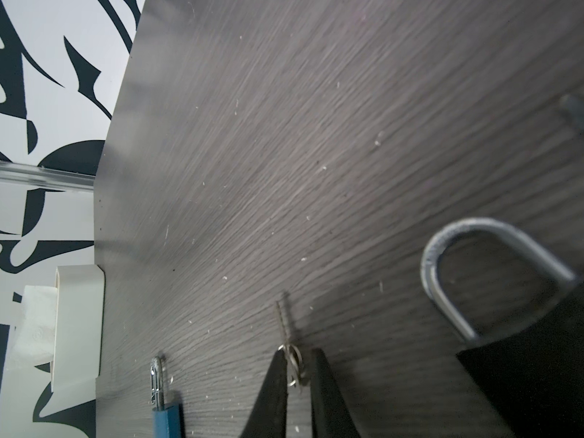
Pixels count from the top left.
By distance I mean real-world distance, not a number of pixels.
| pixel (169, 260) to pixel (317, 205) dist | 17.8 centimetres |
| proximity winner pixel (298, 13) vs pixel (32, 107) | Pixel (298, 13) |
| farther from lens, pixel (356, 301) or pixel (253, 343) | Pixel (253, 343) |
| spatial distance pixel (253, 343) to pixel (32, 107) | 64.7 centimetres |
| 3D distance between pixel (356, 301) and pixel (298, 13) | 12.9 centimetres |
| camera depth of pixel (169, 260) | 22.8 centimetres |
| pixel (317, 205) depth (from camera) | 10.5 centimetres |
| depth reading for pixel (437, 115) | 7.4 centimetres |
